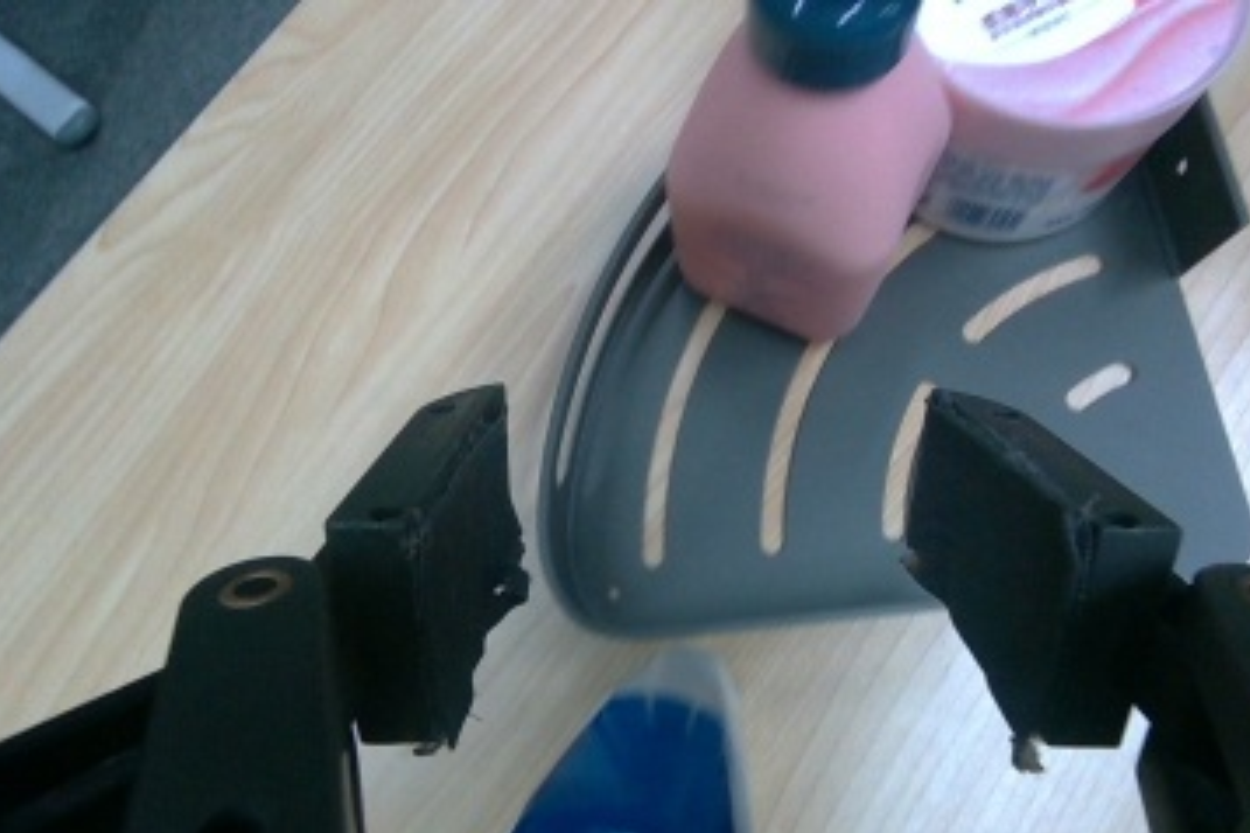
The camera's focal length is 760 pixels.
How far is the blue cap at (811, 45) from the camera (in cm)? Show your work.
Physical size ≈ 3.3 cm
Edge pixels: (751, 45), (905, 45)
Size in the image = 905 − 751 = 154 px
Depth = focal length × physical size / size in the image = 760 × 3.3 / 154 = 16.3 cm
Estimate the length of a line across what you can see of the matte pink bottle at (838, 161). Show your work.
Physical size ≈ 6.2 cm
Edge pixels: (699, 99), (916, 196)
Size in the image = √((916 − 699)² + (196 − 99)²) = 238 px
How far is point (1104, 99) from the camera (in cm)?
20.7
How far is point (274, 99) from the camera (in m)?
0.329
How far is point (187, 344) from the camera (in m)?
0.303
